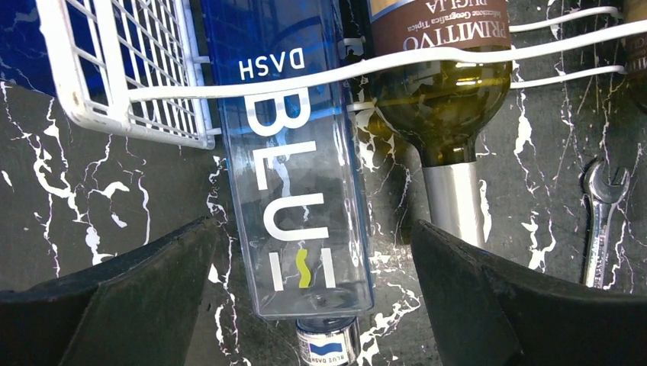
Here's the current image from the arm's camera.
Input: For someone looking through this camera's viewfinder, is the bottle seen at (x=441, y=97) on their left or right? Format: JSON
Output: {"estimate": "right"}
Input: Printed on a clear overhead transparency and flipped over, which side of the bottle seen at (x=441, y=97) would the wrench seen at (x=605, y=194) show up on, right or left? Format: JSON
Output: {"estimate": "left"}
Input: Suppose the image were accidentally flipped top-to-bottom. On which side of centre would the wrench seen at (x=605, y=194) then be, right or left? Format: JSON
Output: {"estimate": "right"}
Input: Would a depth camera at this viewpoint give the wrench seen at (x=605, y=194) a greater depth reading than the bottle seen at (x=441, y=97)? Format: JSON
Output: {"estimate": "yes"}
